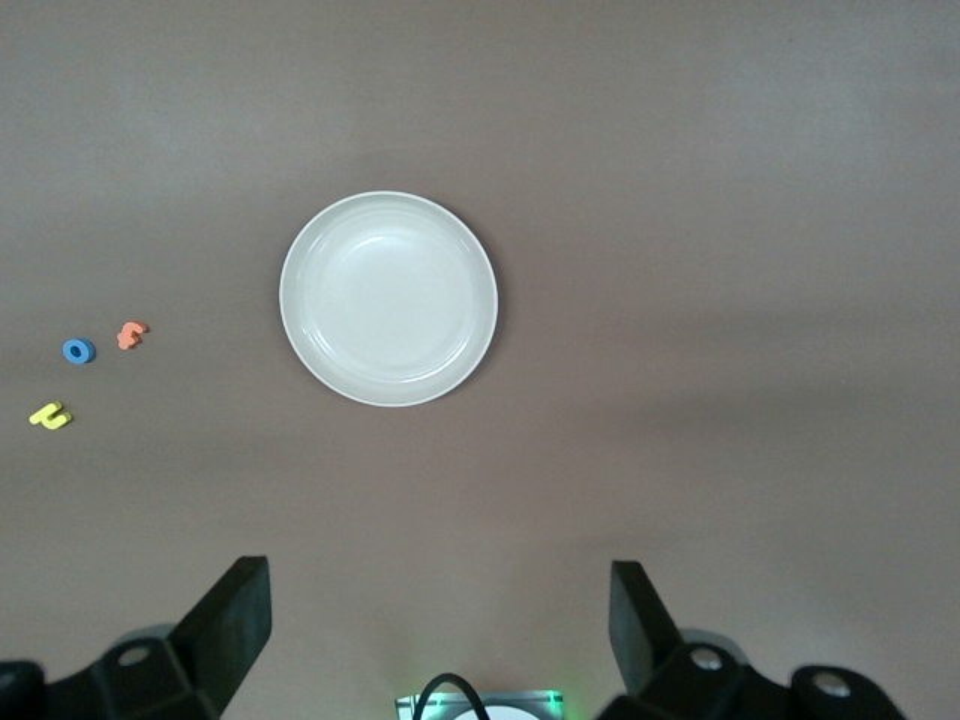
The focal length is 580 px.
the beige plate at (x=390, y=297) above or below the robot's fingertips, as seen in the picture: Above.
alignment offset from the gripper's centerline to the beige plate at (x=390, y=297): Left by 73 mm and up by 75 mm.
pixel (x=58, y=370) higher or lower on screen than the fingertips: Higher.
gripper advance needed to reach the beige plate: 394 mm.
